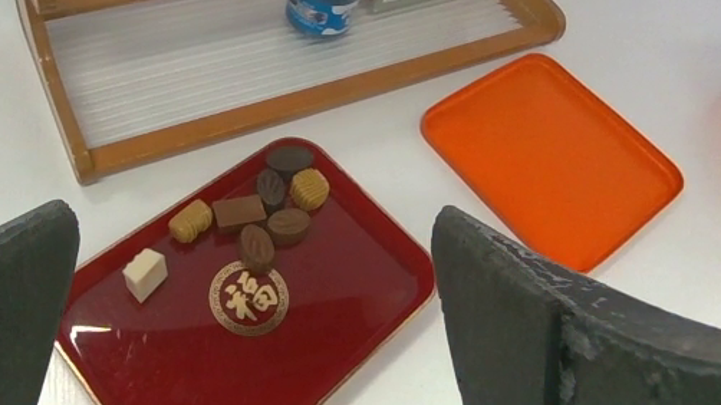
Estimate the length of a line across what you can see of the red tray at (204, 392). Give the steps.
Real size ~ 16.8 cm
Opposite edges: (150, 221), (322, 400)
Apparent size = sqrt((322 - 150)**2 + (400 - 221)**2) = 248 px
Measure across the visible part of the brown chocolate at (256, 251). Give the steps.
Real size ~ 3.6 cm
Opposite edges: (252, 225), (261, 274)
Apparent size = sqrt((261 - 252)**2 + (274 - 225)**2) = 50 px
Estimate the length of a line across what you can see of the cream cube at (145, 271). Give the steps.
Real size ~ 2.9 cm
Opposite edges: (130, 288), (162, 255)
Apparent size = sqrt((162 - 130)**2 + (288 - 255)**2) = 46 px
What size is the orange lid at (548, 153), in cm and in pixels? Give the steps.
Real size ~ 18.7 cm
Opposite edges: (477, 82), (631, 236)
Apparent size = sqrt((631 - 477)**2 + (236 - 82)**2) = 218 px
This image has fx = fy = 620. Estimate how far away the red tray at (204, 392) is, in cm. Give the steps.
Distance = focal length * real size / apparent size = 620 * 16.8 / 248 = 42.0 cm
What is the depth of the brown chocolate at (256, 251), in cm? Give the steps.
Distance = focal length * real size / apparent size = 620 * 3.6 / 50 = 44.6 cm
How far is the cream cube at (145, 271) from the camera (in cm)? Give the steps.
Distance = focal length * real size / apparent size = 620 * 2.9 / 46 = 39.1 cm
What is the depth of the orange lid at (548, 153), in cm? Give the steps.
Distance = focal length * real size / apparent size = 620 * 18.7 / 218 = 53.2 cm
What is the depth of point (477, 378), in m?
0.115
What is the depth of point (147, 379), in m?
0.391
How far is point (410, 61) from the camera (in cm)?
57.7
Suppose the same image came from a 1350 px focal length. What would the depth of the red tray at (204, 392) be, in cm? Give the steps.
Distance = focal length * real size / apparent size = 1350 * 16.8 / 248 = 91.5 cm
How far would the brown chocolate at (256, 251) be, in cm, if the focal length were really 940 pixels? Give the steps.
Distance = focal length * real size / apparent size = 940 * 3.6 / 50 = 67.7 cm
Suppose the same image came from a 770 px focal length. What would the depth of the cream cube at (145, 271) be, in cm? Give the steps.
Distance = focal length * real size / apparent size = 770 * 2.9 / 46 = 48.5 cm
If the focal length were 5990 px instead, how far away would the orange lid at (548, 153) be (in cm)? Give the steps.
Distance = focal length * real size / apparent size = 5990 * 18.7 / 218 = 513.8 cm
